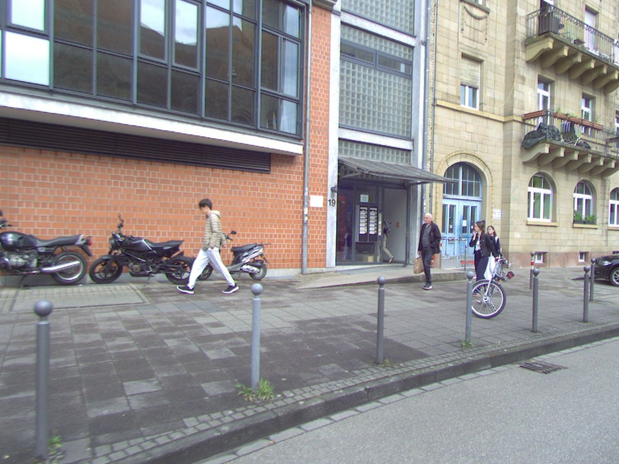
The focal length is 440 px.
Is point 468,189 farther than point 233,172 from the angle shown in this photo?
Yes

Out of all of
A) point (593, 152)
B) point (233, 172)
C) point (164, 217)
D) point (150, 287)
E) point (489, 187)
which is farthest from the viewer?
point (593, 152)

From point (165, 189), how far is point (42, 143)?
2.39m

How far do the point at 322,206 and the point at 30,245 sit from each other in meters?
6.70

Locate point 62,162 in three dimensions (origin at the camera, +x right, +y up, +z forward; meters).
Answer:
(-4.89, 1.33, 9.03)

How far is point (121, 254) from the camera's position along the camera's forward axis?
8.88 meters

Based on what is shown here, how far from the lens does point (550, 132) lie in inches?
598

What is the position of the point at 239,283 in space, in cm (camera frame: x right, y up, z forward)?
(-152, -108, 964)

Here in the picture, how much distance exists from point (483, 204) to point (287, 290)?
9.78 metres

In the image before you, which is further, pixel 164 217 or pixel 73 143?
pixel 164 217

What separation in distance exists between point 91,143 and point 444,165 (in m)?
10.4

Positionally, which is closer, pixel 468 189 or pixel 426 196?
pixel 426 196

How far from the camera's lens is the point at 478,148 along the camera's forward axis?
50.1 feet

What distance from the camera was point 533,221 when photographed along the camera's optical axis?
16.2m

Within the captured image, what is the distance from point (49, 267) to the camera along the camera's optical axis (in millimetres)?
8404

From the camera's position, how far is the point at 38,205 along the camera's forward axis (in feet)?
29.1

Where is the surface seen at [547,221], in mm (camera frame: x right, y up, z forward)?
(9406, 389, 16695)

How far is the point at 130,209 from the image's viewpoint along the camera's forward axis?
9677 mm

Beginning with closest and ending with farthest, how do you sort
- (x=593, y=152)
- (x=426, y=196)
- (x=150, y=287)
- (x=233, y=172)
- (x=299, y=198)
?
(x=150, y=287) < (x=233, y=172) < (x=299, y=198) < (x=426, y=196) < (x=593, y=152)

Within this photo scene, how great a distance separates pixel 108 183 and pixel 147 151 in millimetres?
1055

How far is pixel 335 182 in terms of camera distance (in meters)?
12.2

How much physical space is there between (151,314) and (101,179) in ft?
13.3

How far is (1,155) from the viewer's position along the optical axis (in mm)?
8561
